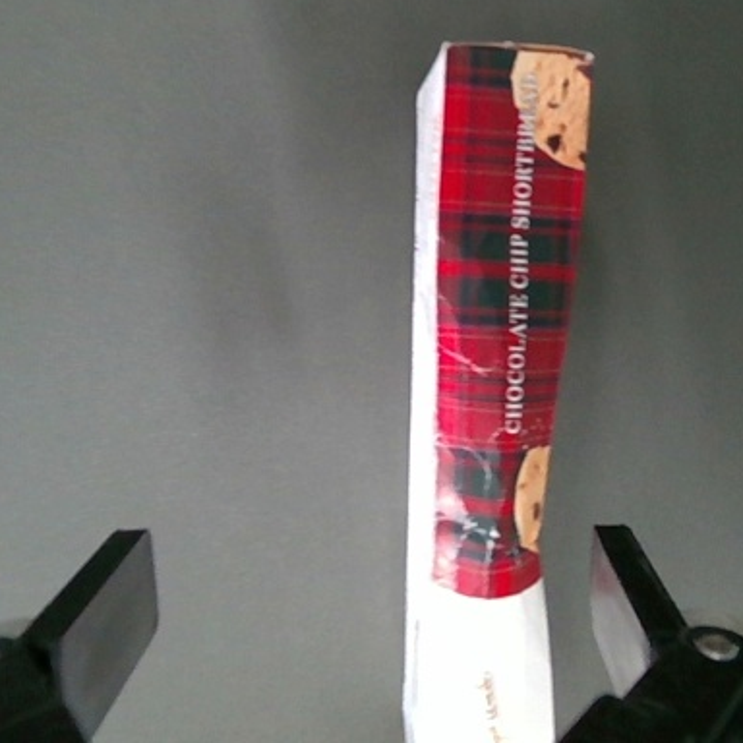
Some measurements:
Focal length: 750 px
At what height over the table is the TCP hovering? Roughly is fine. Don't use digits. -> eleven centimetres
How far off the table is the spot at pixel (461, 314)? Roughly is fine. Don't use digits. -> nine centimetres
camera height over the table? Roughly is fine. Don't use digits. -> twenty-seven centimetres
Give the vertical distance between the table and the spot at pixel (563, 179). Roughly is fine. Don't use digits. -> eight centimetres
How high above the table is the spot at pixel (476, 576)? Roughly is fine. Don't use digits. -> nine centimetres
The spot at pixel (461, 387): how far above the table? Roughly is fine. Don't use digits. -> nine centimetres
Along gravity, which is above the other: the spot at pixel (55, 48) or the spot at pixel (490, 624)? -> the spot at pixel (490, 624)
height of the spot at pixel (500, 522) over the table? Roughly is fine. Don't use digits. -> nine centimetres
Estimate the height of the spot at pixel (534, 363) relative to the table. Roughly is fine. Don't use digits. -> nine centimetres
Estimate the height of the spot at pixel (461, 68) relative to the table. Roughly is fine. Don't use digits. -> eight centimetres
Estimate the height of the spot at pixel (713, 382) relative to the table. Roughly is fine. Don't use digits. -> zero centimetres
